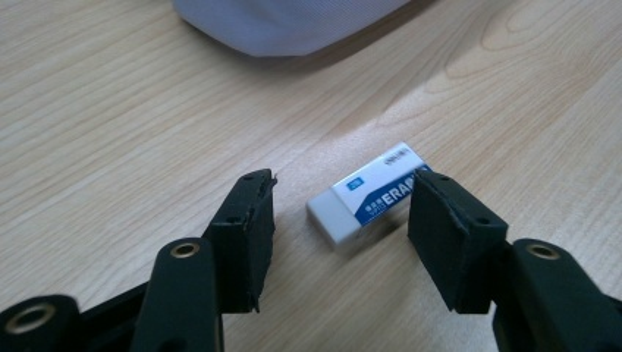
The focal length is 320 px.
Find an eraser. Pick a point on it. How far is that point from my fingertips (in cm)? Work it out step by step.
Where the fingertips would meet: at (338, 197), depth ≈ 11.4 cm
Eraser: at (344, 209), depth ≈ 10.2 cm
Forward = object depth - fingertip depth = 10.2 - 11.4 = -1.2 cm
Right of the fingertips ≈ 0.1 cm
Down from the fingertips ≈ 0.3 cm
Straight-line distance = √(forward² + right² + down²) = √((-1.2)² + 0.1² + 0.3²) = 1.2 cm
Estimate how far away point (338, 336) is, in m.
0.10
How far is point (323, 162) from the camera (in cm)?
12.4
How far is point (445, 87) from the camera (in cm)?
14.5
